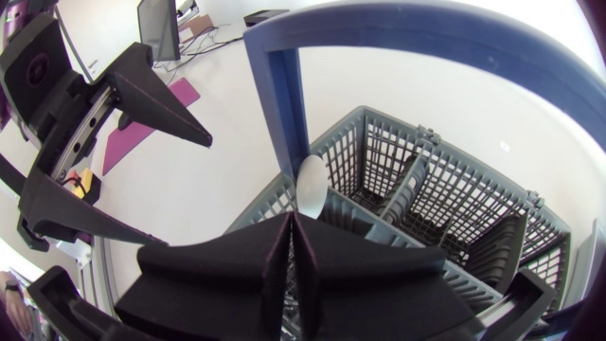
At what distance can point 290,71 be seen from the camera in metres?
0.080

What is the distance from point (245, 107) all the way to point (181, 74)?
46.9cm

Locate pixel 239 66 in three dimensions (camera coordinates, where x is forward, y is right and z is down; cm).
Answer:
(56.2, -15.8, -26.5)

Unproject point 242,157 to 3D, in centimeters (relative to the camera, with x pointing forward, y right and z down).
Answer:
(32.1, -7.8, -0.3)

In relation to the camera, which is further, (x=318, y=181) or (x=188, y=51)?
(x=188, y=51)

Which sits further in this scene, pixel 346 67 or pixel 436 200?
pixel 346 67

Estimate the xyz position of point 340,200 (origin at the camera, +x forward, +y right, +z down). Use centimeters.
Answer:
(12.6, 2.8, 2.5)

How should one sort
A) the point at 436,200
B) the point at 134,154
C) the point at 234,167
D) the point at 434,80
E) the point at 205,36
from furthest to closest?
the point at 205,36 > the point at 134,154 > the point at 434,80 > the point at 234,167 > the point at 436,200

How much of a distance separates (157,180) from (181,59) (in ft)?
2.537

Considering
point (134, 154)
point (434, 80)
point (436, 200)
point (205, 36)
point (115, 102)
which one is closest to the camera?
point (115, 102)

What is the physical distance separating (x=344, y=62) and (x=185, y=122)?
44.1 cm

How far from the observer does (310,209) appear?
11.7cm

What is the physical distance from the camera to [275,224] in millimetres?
81

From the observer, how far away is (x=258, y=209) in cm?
12.4

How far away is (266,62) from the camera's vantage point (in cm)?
6.9

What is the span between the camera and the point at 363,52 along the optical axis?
1.567 feet

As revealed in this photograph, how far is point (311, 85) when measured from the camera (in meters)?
0.413

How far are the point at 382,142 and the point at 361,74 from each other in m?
0.297

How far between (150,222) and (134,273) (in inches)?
3.52

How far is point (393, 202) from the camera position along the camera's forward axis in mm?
129

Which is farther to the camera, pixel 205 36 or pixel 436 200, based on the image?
pixel 205 36

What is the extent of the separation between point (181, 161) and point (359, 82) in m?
0.365

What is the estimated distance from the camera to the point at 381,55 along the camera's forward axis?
45.4cm
